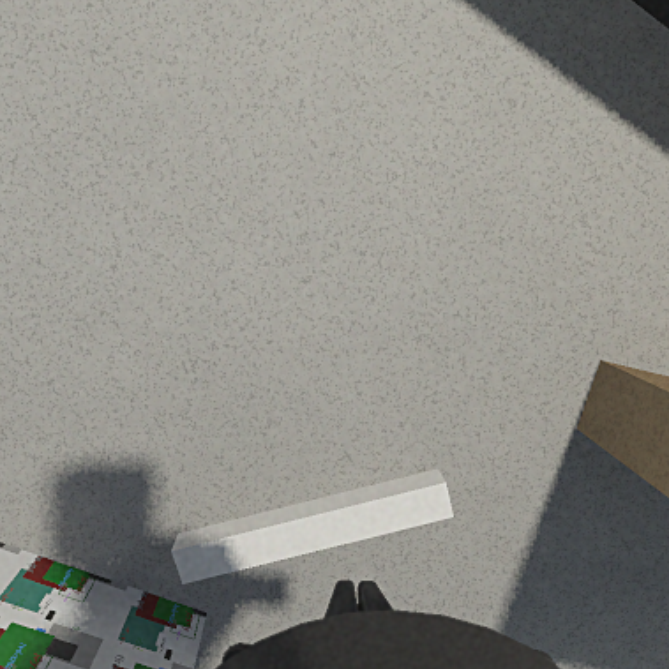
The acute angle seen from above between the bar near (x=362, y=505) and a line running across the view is 14 deg.
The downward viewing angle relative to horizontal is 79 deg.
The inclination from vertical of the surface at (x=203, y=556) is 90 deg.
